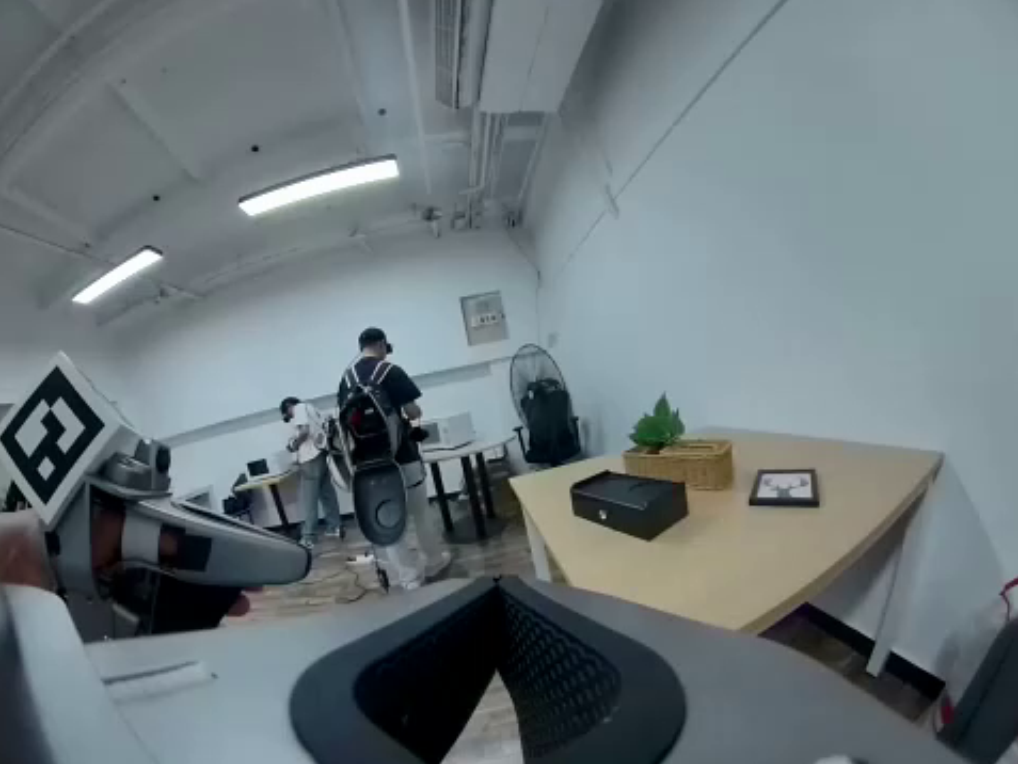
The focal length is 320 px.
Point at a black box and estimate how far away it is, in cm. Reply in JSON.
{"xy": [626, 504], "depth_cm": 62.7}
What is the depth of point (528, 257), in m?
3.396
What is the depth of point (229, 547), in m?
0.128
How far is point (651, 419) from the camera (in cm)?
89.6
